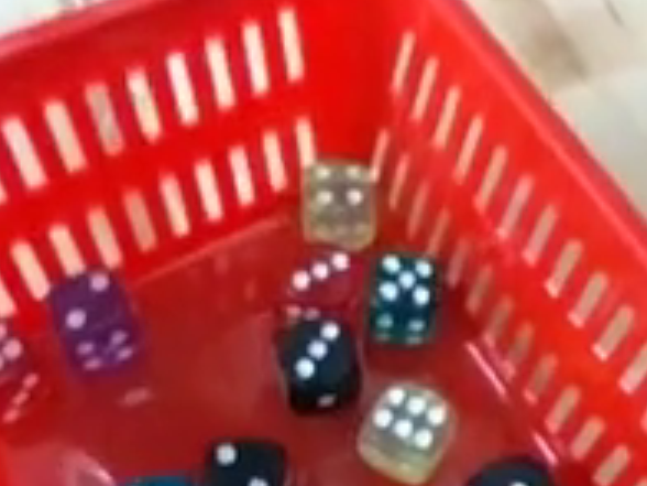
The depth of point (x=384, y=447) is nineteen centimetres.
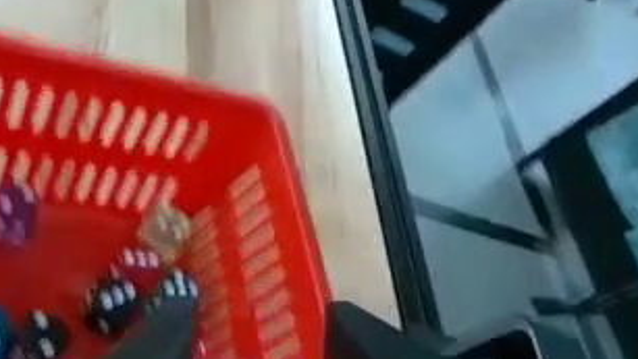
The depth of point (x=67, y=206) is twenty-one centimetres.
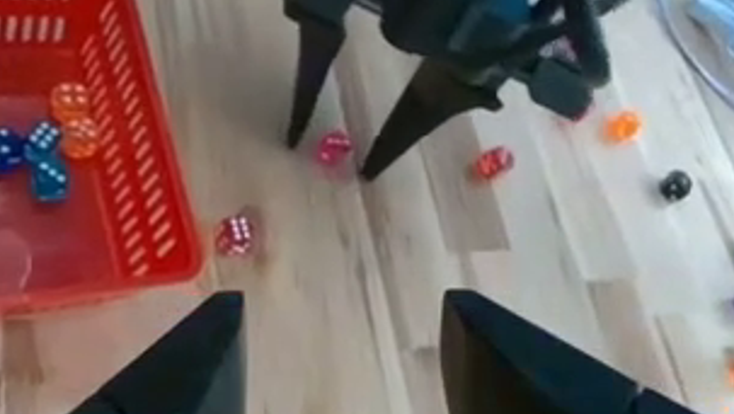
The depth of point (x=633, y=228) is fifty centimetres.
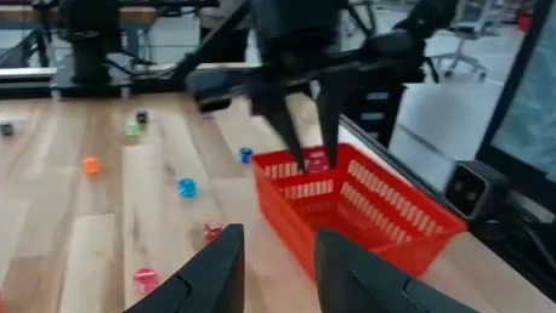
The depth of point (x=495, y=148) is two hundred twenty-six centimetres.
